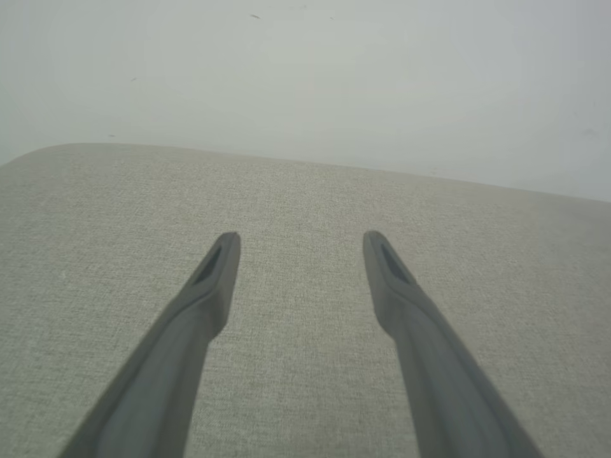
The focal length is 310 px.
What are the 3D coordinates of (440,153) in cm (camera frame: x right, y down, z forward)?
(26.2, -14.8, 59.9)

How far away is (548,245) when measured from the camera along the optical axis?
324mm

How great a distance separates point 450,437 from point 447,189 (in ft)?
1.301

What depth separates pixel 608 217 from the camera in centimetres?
40.1

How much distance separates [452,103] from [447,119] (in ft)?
0.095

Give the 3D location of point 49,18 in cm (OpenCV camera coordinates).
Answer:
(-41.1, -33.7, 47.1)

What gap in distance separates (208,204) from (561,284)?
1.123 ft

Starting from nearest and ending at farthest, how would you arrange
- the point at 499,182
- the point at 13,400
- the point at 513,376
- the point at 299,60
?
the point at 13,400
the point at 513,376
the point at 299,60
the point at 499,182

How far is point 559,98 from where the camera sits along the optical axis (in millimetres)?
531

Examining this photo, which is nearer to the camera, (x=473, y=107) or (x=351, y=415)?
(x=351, y=415)

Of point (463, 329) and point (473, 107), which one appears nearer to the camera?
point (463, 329)

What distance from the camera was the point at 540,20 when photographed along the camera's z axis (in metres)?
0.460

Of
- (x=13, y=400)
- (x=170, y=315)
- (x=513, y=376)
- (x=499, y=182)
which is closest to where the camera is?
(x=170, y=315)

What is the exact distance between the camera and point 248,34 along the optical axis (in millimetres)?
483

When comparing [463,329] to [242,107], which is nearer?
[463,329]

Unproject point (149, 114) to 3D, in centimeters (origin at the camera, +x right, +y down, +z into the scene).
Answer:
(-28.7, -21.1, 56.3)

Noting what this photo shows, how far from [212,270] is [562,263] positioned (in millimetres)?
354

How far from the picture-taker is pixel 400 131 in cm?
57.4

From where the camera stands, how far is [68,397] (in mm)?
166

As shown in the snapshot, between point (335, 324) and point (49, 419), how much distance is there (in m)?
0.166

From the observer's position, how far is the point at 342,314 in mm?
223

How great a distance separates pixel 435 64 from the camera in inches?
19.85

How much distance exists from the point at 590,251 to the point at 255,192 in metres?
0.374
